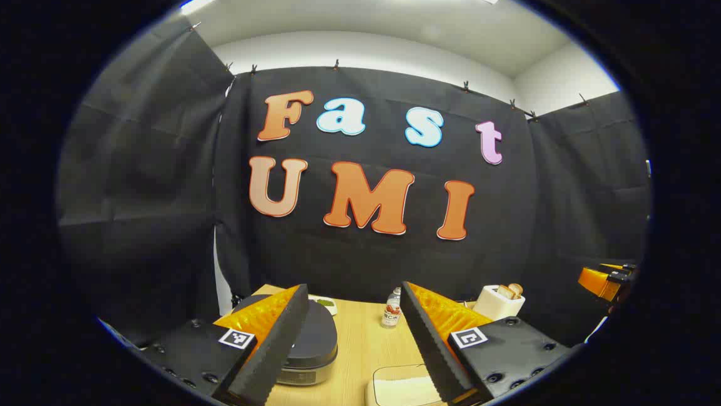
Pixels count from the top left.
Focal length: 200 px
the small bottle near 392,308 camera range (cm) = 58.2
pixel 239,331 camera range (cm) = 6.4
the dark rice cooker near 313,343 camera range (cm) = 26.4
the white toaster near 499,300 camera range (cm) = 52.3
pixel 322,68 camera range (cm) = 86.1
pixel 511,123 camera range (cm) = 86.6
farther one between pixel 340,118 and pixel 499,297 = pixel 340,118
depth reading for pixel 428,125 (cm) = 86.1
